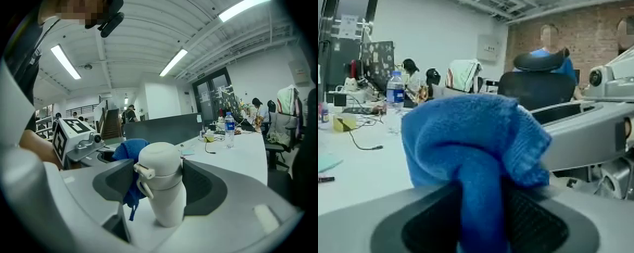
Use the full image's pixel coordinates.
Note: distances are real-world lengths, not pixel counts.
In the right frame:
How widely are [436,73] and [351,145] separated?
247.0 cm

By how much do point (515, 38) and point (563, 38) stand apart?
4.628ft

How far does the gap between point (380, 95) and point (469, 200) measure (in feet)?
4.30

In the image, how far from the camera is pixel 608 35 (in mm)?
1913

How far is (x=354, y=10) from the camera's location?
2.30 metres

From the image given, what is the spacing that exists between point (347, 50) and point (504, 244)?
3.80 m

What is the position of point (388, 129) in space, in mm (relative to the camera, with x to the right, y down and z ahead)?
(-329, 19, 578)

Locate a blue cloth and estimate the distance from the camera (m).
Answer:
(476, 150), 0.094 m

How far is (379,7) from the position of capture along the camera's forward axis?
96.97 inches

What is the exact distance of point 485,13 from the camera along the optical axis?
351.4 centimetres

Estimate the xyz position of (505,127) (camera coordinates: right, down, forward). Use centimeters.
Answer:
(1.6, 0.1, 8.9)

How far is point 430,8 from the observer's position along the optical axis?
114.54 inches

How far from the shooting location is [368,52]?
93.8 centimetres

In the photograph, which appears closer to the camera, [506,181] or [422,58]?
[506,181]

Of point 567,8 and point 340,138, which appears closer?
point 340,138

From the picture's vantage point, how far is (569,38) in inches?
98.90

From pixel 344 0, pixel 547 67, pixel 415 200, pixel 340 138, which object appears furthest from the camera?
pixel 344 0

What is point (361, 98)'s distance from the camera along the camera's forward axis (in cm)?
97.1
